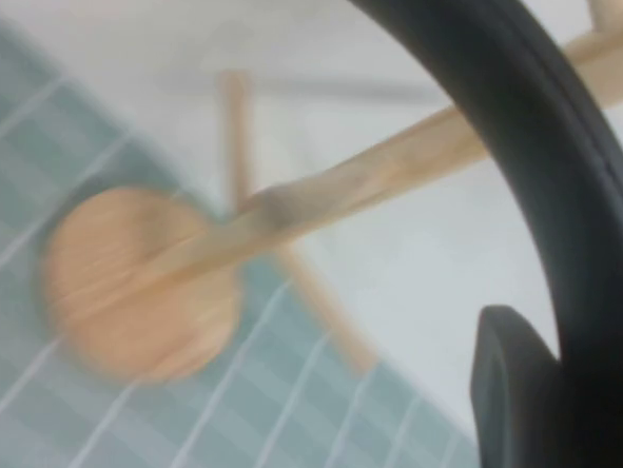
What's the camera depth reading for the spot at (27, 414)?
About 36.2 cm.
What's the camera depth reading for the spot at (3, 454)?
About 34.9 cm.
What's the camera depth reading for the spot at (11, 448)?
About 35.2 cm.
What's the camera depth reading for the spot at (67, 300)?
About 38.8 cm.
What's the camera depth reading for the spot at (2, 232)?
About 37.9 cm.
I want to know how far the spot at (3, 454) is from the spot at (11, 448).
About 0.5 cm.
